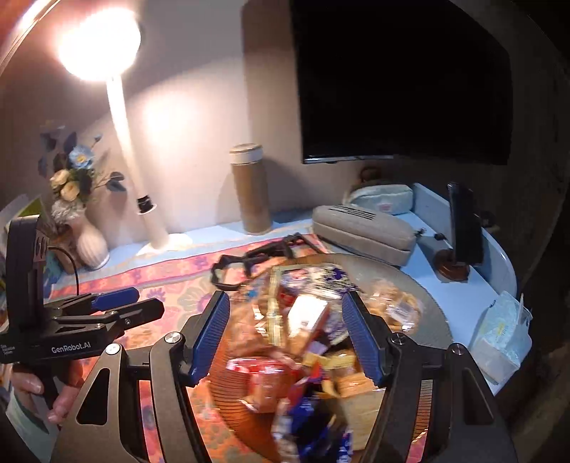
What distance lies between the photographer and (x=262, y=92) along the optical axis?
398mm

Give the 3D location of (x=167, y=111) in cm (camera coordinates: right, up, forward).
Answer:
(-25.3, 27.7, 37.2)

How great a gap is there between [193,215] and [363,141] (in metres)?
0.438

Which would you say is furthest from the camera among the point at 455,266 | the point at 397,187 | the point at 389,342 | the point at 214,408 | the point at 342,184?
the point at 342,184

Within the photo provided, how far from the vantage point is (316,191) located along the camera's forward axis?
1.844 ft

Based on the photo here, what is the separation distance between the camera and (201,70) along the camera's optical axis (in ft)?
1.115

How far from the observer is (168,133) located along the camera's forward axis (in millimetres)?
400

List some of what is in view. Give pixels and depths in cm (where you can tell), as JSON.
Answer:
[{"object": "round glass plate", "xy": [433, 321]}, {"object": "dark screen", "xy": [403, 78], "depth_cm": 31.8}, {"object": "gold flask", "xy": [251, 189], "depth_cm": 44.0}]

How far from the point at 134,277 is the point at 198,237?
0.631 feet

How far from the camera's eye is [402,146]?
0.414 metres

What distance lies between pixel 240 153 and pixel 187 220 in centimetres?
24.4

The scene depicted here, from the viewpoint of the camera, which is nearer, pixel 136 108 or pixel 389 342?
pixel 389 342

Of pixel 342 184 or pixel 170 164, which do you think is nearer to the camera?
pixel 170 164

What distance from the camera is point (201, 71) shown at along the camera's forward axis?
341mm

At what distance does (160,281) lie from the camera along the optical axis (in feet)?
1.230

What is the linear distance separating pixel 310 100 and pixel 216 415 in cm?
50.0

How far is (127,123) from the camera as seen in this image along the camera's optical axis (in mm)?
305

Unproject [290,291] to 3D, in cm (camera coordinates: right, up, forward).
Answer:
(0.8, -5.5, 21.9)
